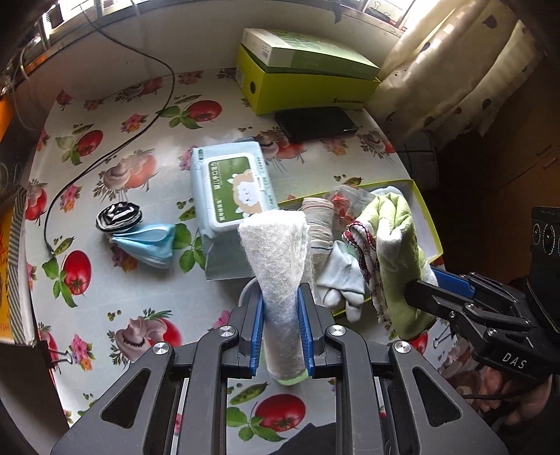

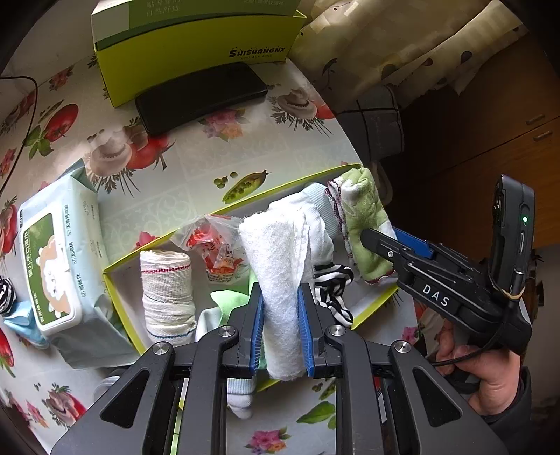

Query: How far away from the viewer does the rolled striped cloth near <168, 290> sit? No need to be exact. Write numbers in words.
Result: Fourteen centimetres
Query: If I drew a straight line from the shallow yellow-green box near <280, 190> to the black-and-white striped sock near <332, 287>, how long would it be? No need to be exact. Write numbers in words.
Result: Ten centimetres
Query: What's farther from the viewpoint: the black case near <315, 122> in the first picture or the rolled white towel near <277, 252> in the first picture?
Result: The black case
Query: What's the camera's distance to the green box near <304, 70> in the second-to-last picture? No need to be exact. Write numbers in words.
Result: Twenty-eight centimetres
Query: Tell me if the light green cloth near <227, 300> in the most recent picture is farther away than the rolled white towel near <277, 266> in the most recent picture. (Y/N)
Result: Y
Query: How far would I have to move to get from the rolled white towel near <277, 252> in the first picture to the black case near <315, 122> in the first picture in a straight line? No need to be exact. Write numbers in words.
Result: Thirty-five centimetres
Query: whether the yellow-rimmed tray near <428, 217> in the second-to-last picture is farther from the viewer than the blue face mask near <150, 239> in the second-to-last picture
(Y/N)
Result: Y
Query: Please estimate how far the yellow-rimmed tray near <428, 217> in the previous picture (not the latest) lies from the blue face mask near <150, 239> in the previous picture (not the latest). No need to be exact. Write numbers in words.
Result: Forty-five centimetres
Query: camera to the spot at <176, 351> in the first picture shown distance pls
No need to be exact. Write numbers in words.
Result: Seven centimetres
